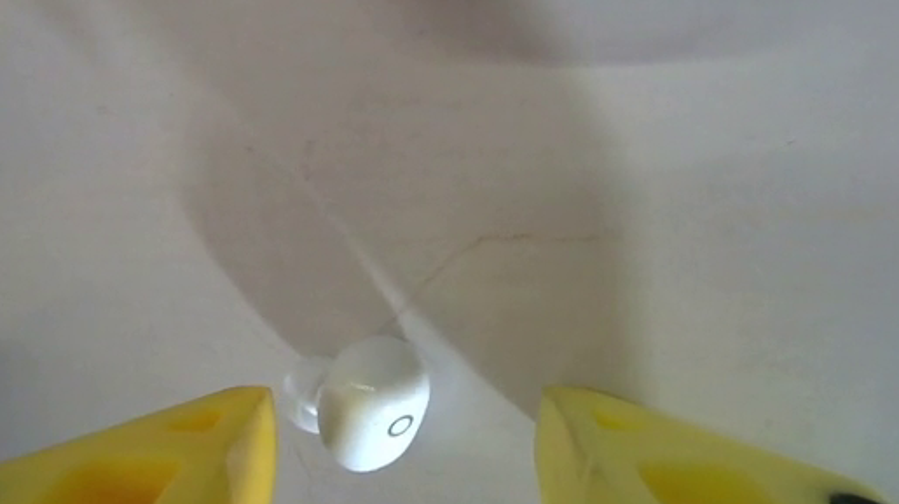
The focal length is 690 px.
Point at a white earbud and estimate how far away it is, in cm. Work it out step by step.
Pixel: (363, 400)
Opposite edges: (342, 351), (382, 466)
Size in the image = √((382 - 342)² + (466 - 351)²) = 122 px
True size ≈ 1.8 cm
Depth = focal length × true size / size in the image = 690 × 1.8 / 122 = 10.2 cm
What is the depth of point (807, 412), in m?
0.076
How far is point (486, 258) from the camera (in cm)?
9.4
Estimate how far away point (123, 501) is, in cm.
7.3
